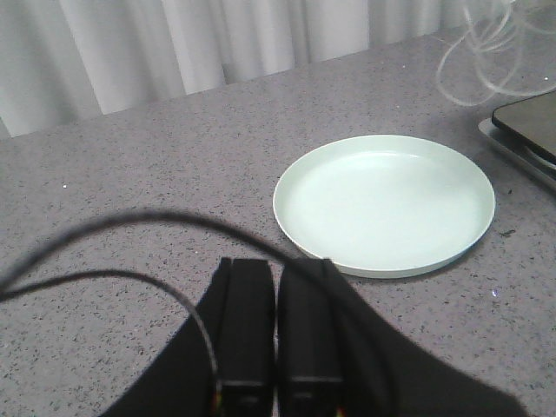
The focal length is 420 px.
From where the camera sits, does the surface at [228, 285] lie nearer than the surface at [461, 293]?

yes

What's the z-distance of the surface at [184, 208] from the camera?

I'd estimate 42.4 centimetres.

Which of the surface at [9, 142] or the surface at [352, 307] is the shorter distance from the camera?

The surface at [352, 307] is closer to the camera.

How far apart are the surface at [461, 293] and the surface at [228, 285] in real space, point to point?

Somewhere around 24.8 centimetres.

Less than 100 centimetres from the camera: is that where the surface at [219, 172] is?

yes

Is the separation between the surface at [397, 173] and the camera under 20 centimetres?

no

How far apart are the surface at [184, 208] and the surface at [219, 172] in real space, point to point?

It comes to 6.4 centimetres.

